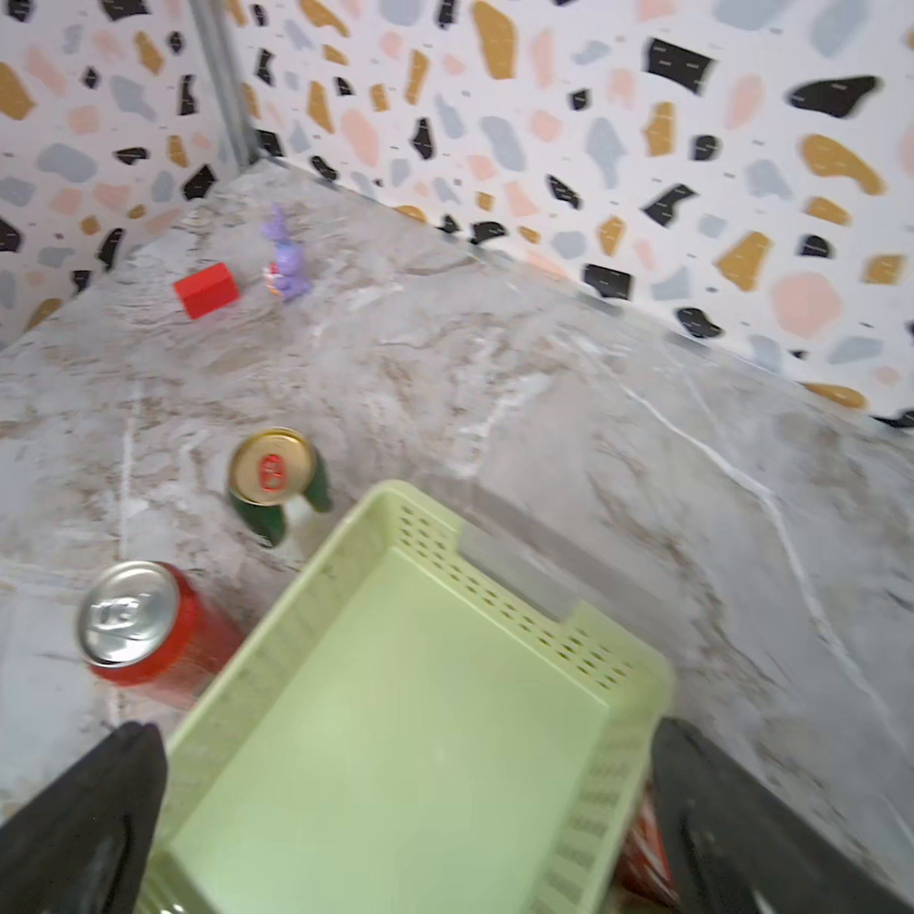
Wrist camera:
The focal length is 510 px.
Compute the lateral displacement of the dark green can at (278,471) from the center of the fingertips. [inches] Reply in plain English.

Approximately 3.3 in left.

Should you shift left or right to be lined up with the red can at (156,639)? Reply in plain English.

Confirmed: left.

I need the approach-axis distance from the fingertips to the pale green basket at (410,747). [inches] Reply in plain English.

The pale green basket at (410,747) is 6.4 in ahead.

How far away along the pointing direction is the dark green can at (278,471) from the gripper fingertips (inches)? Reply in plain English.

Approx. 8.7 in.

